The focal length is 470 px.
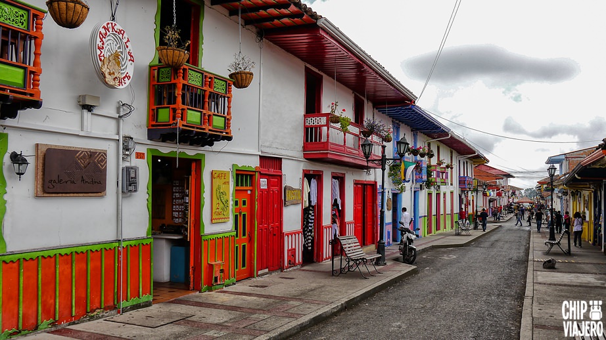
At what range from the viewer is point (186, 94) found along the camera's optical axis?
8062 mm

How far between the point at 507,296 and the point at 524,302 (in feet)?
3.67

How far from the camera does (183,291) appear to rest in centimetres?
932

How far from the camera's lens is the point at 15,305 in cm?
595

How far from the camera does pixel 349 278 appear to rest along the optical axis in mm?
11445

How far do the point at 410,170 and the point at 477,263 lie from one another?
7.09 meters

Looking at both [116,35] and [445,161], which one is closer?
[116,35]

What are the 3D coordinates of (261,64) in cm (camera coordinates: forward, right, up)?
(1152, -100, 257)

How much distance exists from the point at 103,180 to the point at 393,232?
54.7ft

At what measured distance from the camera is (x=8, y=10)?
5.46 metres

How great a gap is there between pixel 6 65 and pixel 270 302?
18.4ft

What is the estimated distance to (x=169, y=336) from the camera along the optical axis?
6.41 metres

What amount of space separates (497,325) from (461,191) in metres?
31.2

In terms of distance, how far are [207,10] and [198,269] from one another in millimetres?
5215

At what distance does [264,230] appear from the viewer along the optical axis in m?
11.6

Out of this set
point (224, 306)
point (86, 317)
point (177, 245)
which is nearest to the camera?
point (86, 317)

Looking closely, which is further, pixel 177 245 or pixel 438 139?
pixel 438 139

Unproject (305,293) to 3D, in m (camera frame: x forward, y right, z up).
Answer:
(9.59, 0.06, -2.50)

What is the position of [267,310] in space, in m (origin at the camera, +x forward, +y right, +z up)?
(8.05, -0.60, -2.39)

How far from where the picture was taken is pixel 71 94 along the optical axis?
6746 mm

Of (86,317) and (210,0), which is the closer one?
(86,317)

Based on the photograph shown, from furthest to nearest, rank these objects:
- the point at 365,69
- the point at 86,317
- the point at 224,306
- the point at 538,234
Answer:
the point at 538,234
the point at 365,69
the point at 224,306
the point at 86,317

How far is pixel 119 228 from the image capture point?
748cm
